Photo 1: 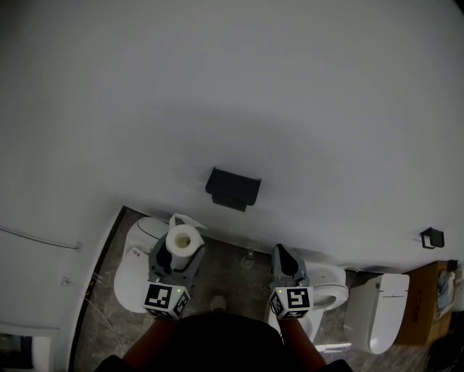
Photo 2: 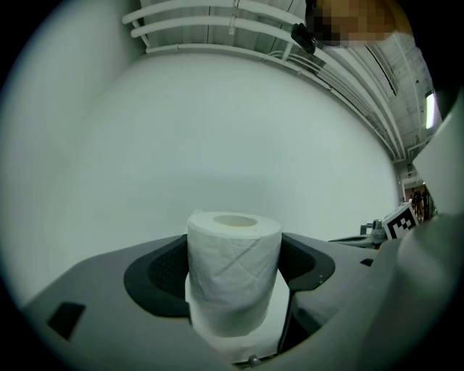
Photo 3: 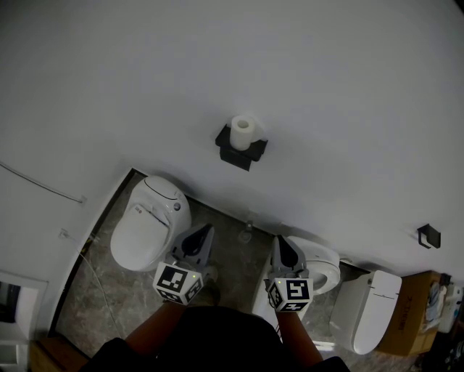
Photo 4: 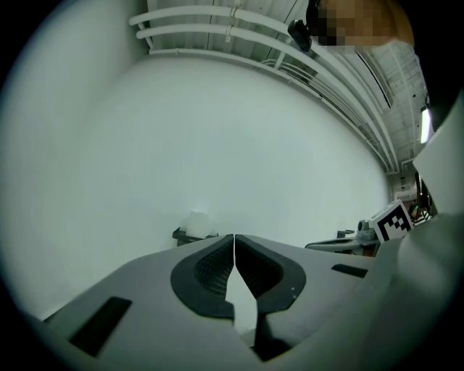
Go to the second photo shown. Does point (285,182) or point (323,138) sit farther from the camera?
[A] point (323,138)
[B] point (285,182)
[A] point (323,138)
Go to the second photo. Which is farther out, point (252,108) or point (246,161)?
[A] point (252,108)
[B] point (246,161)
[A] point (252,108)
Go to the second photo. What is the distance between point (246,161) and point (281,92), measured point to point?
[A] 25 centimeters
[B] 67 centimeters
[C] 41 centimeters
[B] 67 centimeters
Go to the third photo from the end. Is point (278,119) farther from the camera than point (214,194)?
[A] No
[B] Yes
[B] Yes
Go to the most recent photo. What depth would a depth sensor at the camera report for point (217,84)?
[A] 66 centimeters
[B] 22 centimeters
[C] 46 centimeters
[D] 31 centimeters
[A] 66 centimeters
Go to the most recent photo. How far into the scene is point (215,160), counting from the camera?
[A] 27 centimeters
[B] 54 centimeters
[B] 54 centimeters
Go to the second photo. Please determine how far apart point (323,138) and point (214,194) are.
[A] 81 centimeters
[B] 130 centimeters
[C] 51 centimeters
[A] 81 centimeters
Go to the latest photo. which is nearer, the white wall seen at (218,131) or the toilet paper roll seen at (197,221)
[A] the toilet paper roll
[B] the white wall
[A] the toilet paper roll
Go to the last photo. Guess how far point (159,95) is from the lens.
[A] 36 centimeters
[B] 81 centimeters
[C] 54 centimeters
[C] 54 centimeters
